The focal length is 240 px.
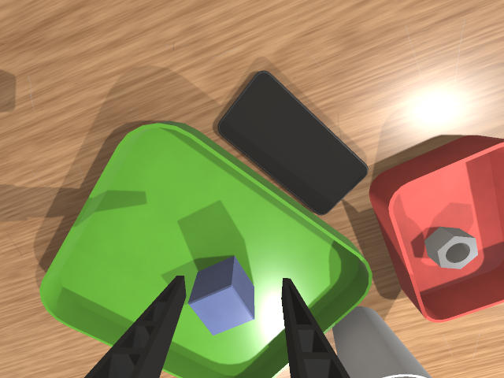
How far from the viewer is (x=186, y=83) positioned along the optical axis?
0.216 m

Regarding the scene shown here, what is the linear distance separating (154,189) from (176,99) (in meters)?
0.093

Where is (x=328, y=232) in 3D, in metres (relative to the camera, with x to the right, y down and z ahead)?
(0.076, 0.042, 0.236)

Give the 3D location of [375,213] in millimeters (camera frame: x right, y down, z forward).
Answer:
(133, 26, 259)

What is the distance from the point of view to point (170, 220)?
0.259 metres

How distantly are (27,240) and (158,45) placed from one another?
25.7 centimetres

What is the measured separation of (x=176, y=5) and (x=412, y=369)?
38.0 centimetres

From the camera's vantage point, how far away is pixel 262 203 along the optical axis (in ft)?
0.830

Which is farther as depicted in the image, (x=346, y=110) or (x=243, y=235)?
(x=243, y=235)

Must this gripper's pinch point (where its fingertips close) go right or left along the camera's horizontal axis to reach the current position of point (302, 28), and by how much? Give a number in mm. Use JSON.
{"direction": "right", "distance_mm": 52}

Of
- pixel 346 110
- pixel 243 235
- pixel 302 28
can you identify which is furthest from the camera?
pixel 243 235

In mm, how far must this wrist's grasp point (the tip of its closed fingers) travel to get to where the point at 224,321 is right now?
150

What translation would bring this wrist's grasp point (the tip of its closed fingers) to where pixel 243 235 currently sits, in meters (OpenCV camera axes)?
(0.000, 0.002, 0.146)

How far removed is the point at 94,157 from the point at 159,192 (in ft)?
0.231

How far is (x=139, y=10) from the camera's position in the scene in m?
0.198

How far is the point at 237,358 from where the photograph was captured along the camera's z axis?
0.330m

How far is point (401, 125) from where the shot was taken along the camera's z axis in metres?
0.230

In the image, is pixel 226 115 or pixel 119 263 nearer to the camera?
pixel 226 115

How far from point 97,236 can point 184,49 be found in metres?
0.214

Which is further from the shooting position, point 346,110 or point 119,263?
point 119,263

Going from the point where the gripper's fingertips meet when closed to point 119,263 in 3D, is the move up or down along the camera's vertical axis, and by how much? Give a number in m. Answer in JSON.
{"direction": "down", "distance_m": 0.037}

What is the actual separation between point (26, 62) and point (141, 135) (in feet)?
0.366

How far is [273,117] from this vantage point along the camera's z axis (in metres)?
0.219

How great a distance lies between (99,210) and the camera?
0.254 meters

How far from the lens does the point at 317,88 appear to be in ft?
0.717

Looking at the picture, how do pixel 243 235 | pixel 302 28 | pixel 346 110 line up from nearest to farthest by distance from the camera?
1. pixel 302 28
2. pixel 346 110
3. pixel 243 235

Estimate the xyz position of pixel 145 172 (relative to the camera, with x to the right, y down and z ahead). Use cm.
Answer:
(-10.6, -1.6, 24.1)
